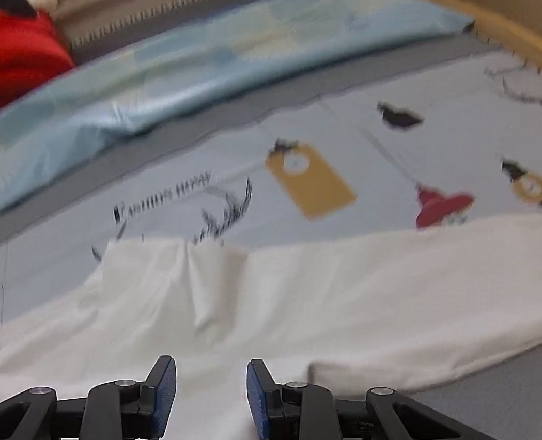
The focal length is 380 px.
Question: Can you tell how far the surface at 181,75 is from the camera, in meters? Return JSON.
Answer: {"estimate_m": 0.624}

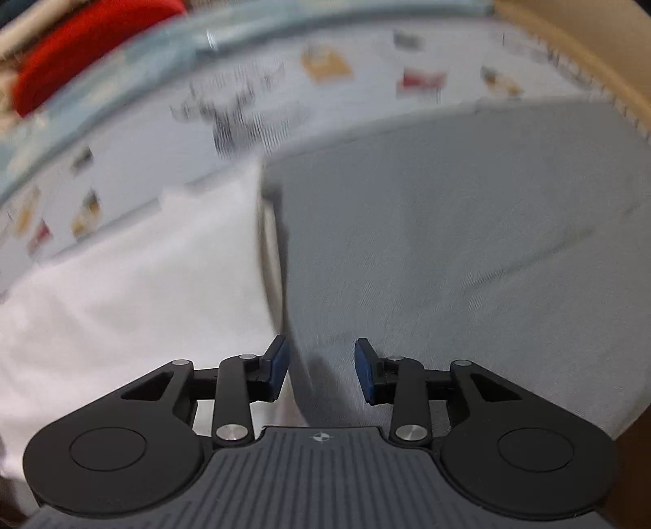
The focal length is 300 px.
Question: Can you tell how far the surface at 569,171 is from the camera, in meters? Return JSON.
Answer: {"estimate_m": 0.244}

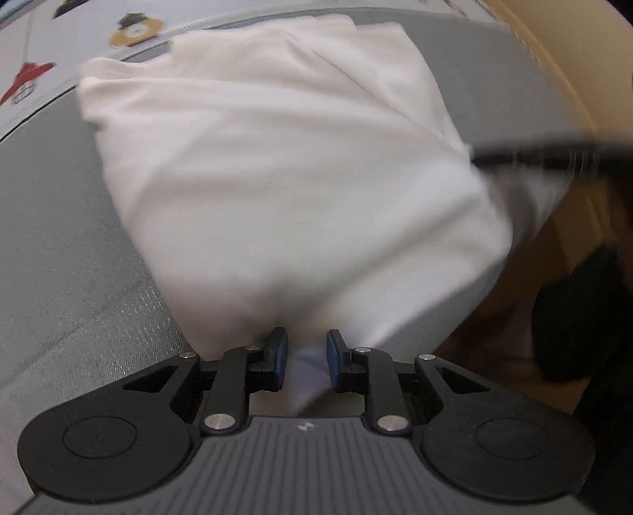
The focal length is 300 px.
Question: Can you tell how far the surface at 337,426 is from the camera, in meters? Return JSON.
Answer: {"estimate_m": 0.059}

